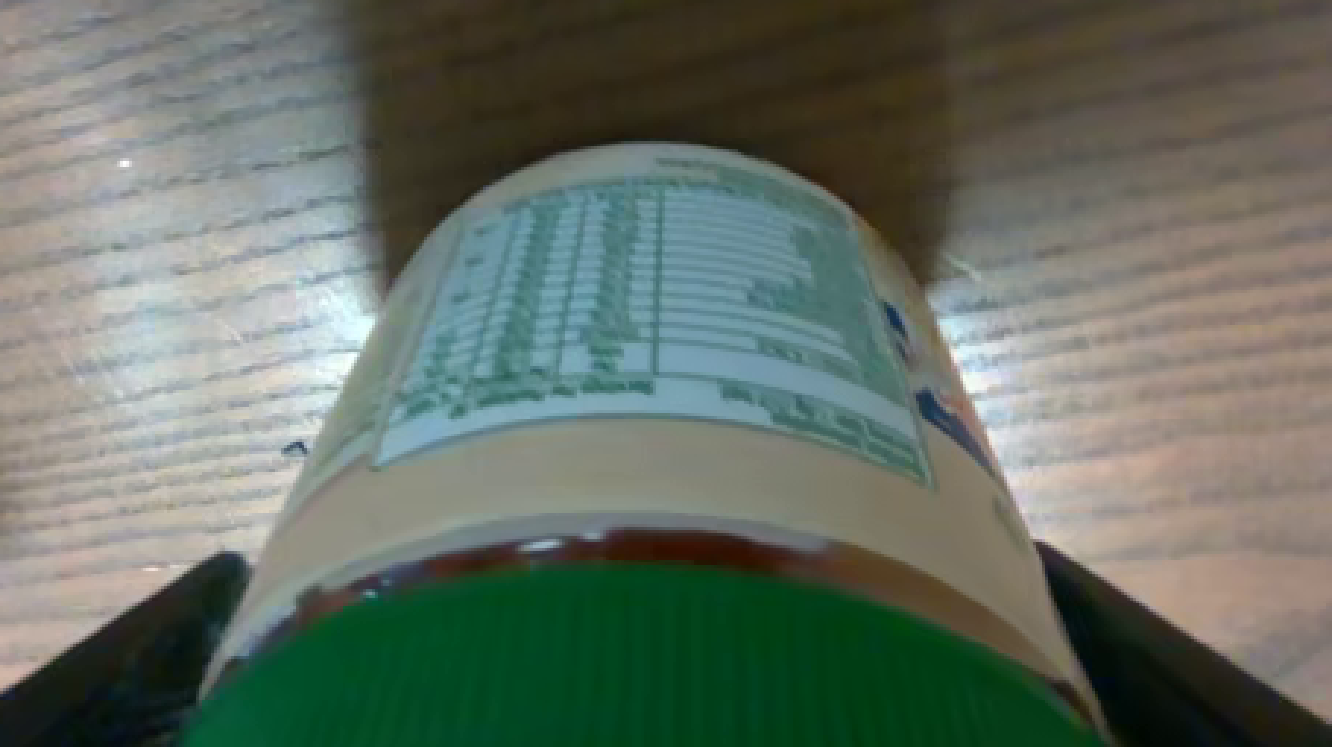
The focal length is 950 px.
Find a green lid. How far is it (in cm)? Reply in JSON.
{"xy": [586, 689], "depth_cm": 5.5}
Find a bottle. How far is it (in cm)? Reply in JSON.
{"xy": [645, 587], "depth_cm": 5.9}
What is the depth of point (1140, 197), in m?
0.105
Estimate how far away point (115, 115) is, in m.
0.107
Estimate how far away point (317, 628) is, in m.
0.063
